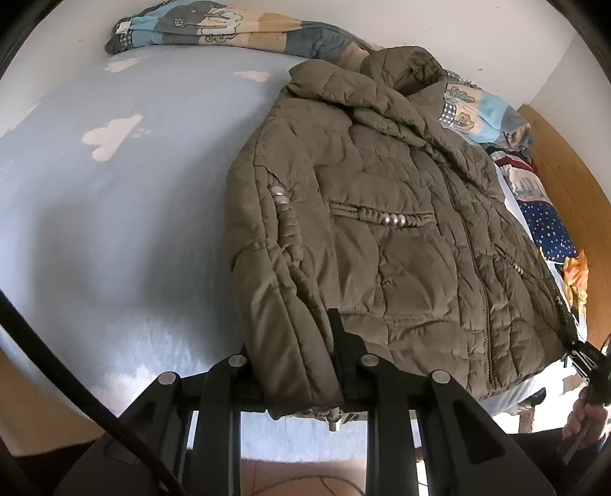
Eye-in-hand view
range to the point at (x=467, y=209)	10.3 in
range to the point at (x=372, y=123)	10.6 in
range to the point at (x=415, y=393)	2.4 in
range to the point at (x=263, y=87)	13.2 in
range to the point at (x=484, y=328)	6.9 in
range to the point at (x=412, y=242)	7.6 in
